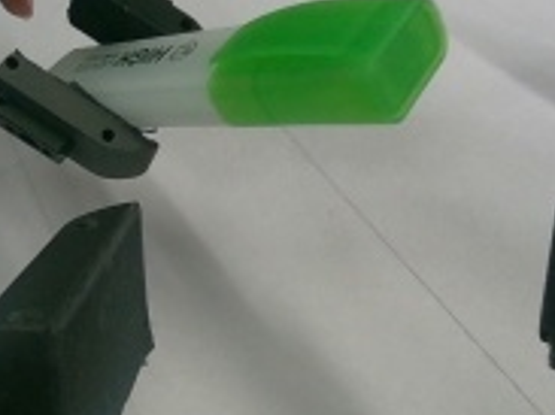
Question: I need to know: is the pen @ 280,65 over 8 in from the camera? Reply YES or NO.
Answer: NO

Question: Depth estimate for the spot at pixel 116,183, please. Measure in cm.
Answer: I'd say 24.7 cm.

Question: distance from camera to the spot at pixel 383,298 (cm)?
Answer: Close to 19.9 cm.

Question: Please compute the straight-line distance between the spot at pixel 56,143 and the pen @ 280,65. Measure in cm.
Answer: Around 6.5 cm, point to point.

